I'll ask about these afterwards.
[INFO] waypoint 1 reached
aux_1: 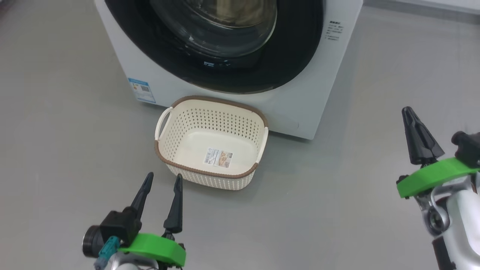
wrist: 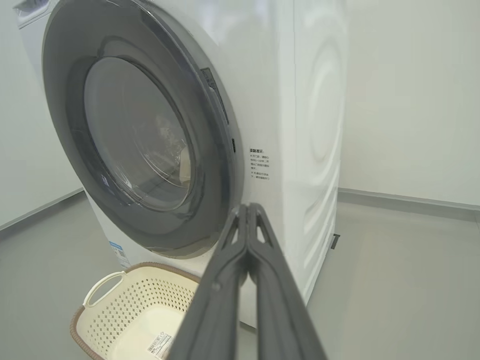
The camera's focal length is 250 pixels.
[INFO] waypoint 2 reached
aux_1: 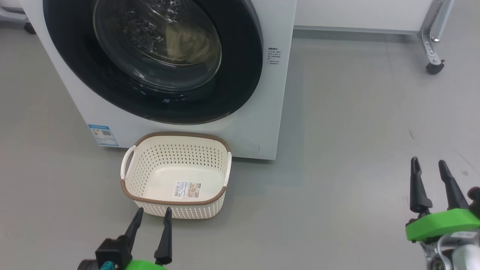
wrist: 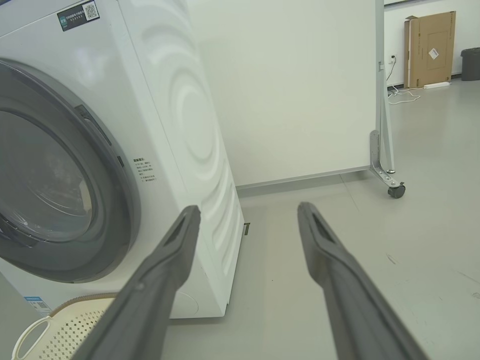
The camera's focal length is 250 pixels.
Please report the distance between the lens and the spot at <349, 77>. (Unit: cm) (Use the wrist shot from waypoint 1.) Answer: 80.7
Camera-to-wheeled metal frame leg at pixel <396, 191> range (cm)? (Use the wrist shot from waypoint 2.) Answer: 92.4
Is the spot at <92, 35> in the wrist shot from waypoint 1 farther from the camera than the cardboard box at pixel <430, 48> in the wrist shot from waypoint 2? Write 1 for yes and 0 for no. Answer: 0
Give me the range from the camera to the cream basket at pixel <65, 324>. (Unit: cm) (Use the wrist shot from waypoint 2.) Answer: 62.2
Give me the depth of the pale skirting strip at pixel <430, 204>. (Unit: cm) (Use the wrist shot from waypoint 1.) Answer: 88.1
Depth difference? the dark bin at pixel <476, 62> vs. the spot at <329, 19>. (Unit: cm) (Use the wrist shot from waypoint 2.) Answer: 156.2
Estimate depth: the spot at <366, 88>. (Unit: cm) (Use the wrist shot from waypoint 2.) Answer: 94.6
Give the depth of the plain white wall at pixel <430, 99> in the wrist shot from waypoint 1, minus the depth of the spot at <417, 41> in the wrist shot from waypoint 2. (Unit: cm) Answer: -170.3
